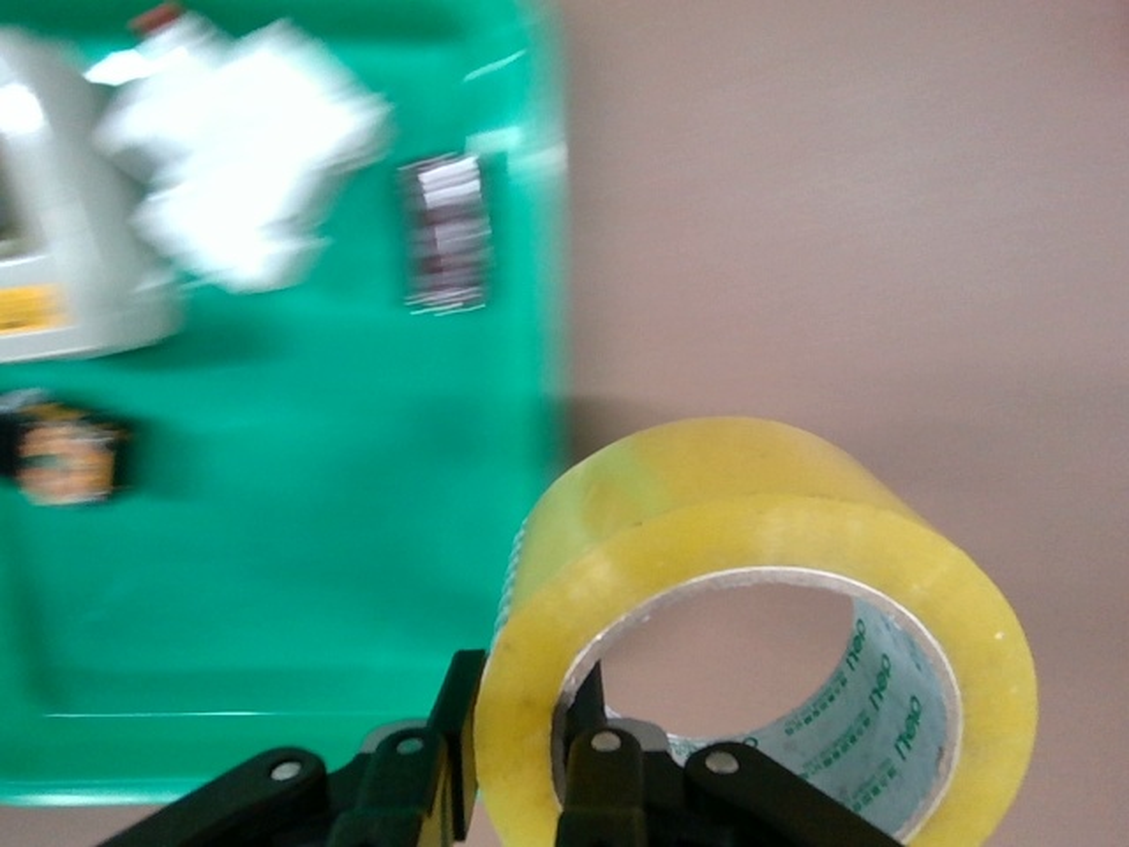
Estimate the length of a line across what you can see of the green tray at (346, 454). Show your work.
Actual span: about 19.4 cm
Edge pixels: (69, 401), (554, 401)
Apparent span = 554 - 69 = 485 px
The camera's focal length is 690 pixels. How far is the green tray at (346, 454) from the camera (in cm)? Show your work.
Distance = focal length * actual span / apparent span = 690 * 19.4 / 485 = 27.6 cm
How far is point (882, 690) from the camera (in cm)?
15.3
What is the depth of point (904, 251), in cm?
25.9
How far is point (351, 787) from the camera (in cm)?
11.2
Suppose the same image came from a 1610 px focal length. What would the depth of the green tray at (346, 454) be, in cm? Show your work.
Distance = focal length * actual span / apparent span = 1610 * 19.4 / 485 = 64.4 cm
